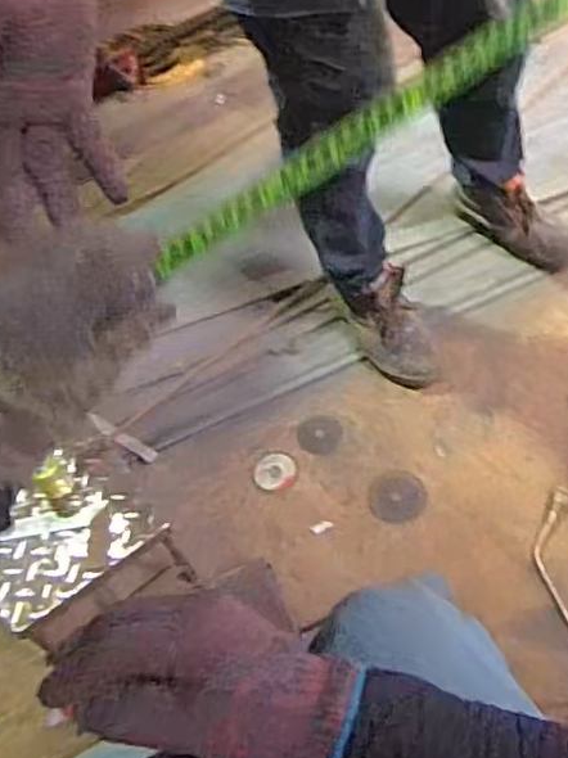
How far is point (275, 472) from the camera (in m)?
1.171
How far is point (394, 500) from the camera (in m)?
1.131
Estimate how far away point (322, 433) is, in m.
1.218
